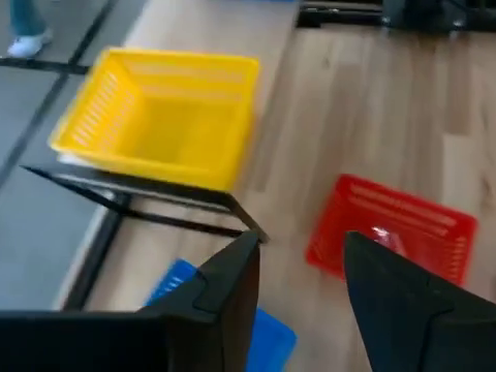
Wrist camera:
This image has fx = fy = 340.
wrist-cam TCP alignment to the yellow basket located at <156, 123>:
Left 5 inches and up 0 inches
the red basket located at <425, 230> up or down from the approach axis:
Down
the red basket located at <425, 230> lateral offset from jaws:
Right 7 inches
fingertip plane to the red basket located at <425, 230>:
10 inches
